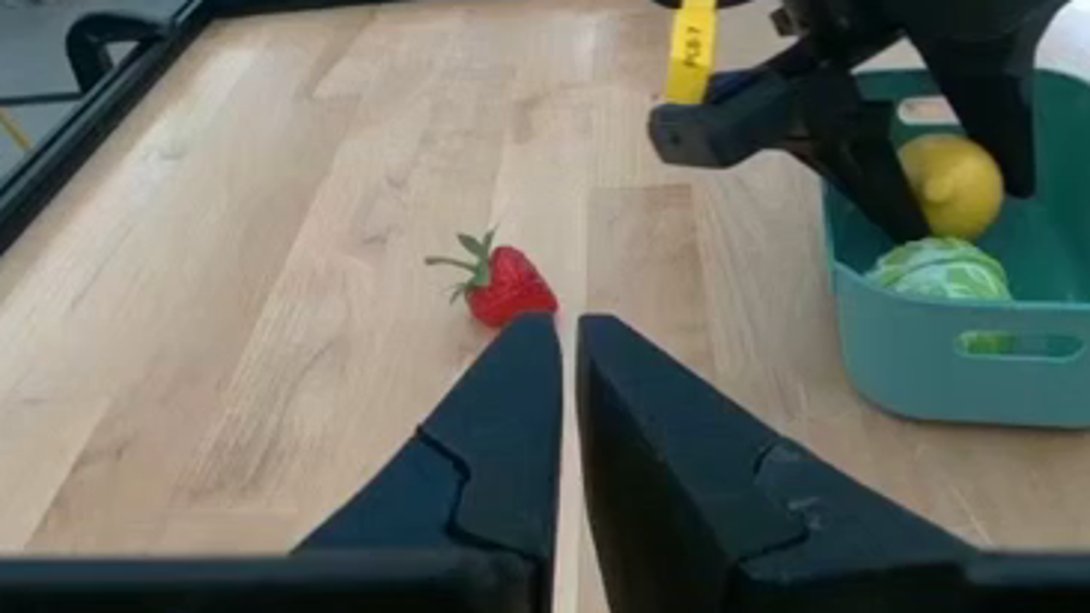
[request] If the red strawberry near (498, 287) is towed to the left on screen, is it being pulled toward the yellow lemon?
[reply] no
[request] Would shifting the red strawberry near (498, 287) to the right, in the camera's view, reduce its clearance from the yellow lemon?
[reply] yes
